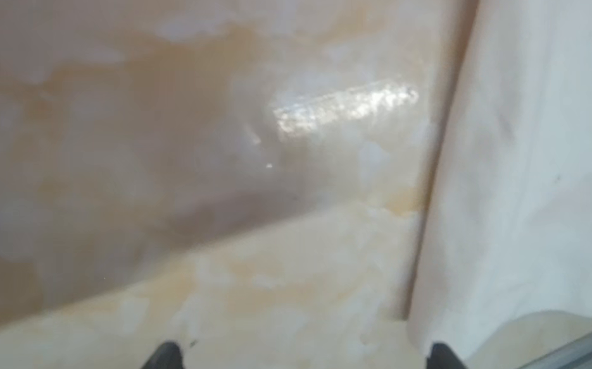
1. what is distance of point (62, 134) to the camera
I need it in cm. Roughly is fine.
9 cm.
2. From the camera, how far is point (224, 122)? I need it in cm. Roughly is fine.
10 cm.
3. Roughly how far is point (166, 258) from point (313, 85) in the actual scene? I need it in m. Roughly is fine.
0.06 m.
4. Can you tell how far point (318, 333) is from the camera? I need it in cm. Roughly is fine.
15 cm.
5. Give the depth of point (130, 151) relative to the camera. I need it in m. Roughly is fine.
0.10 m.
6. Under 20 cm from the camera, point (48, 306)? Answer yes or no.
Yes.
